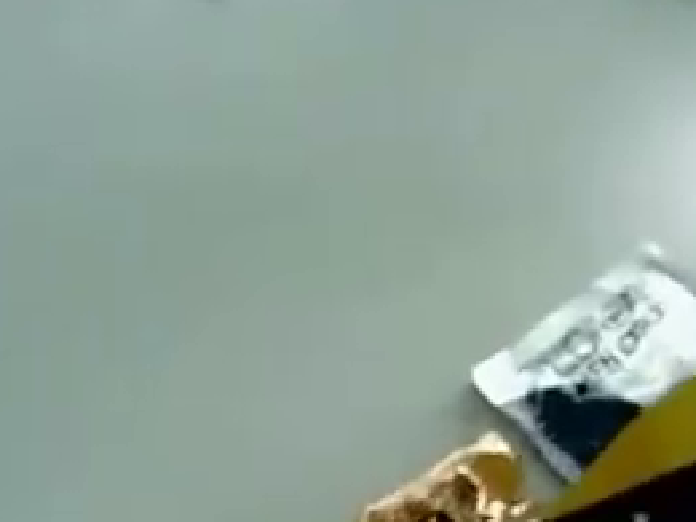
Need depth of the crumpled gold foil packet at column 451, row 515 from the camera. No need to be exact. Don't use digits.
twelve centimetres
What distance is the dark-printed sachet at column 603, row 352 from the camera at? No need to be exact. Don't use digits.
seventeen centimetres
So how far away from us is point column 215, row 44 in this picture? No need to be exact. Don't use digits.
thirty-two centimetres
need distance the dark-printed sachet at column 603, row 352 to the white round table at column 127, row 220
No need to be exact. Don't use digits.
eighteen centimetres
